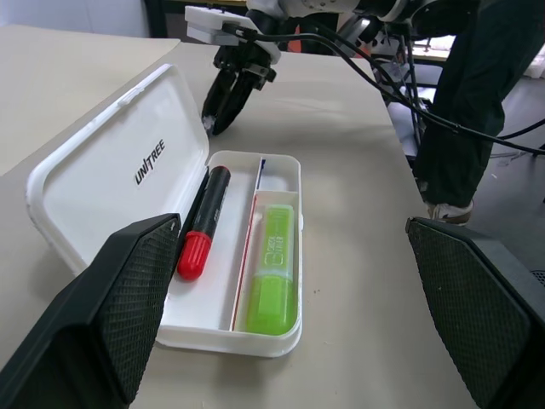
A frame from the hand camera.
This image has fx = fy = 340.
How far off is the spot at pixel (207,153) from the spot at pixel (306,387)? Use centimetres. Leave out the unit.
20.8
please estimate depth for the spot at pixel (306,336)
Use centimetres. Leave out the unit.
18.0
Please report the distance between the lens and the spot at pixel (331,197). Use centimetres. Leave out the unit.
28.0
